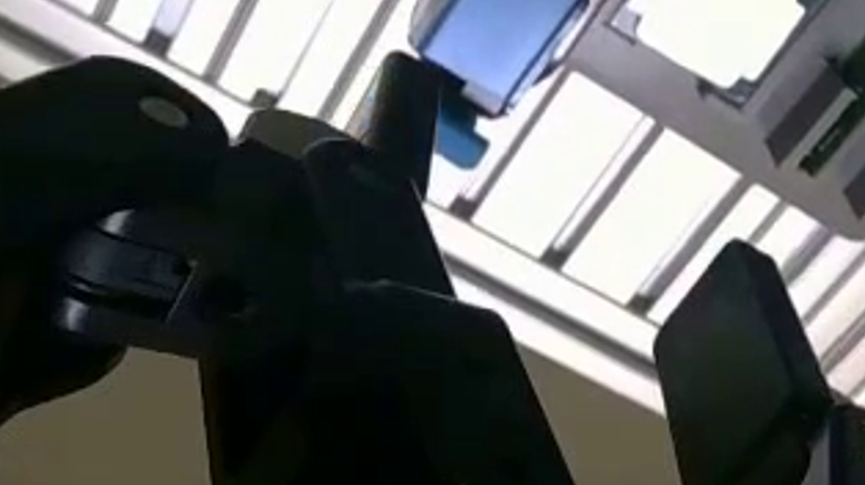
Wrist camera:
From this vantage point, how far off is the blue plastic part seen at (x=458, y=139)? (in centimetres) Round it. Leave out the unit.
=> 20
